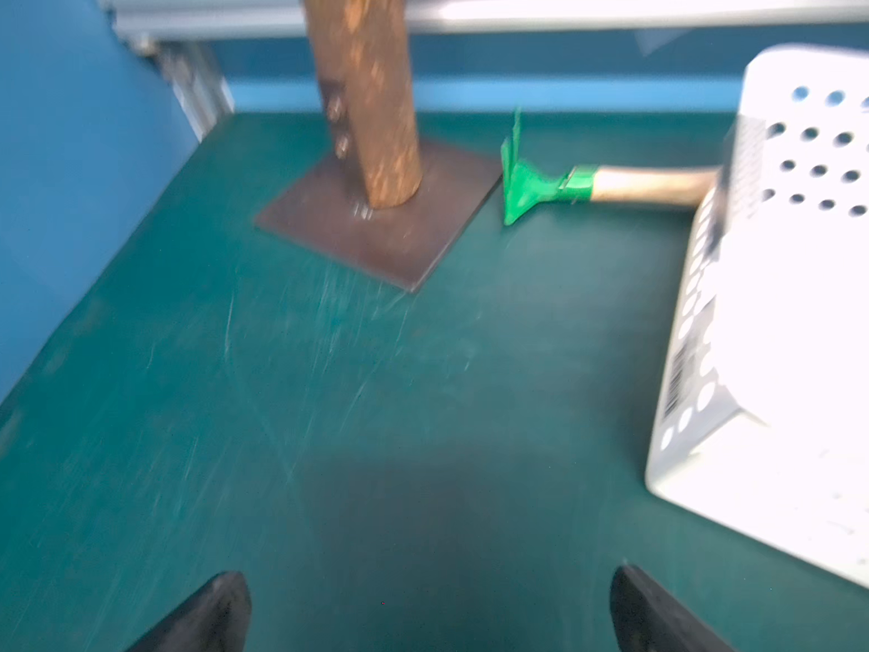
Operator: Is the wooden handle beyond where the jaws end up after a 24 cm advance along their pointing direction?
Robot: no
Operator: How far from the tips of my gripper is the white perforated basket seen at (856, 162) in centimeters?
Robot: 27.8 cm
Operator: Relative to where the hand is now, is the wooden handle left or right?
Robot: right
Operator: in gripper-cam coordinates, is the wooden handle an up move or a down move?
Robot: up
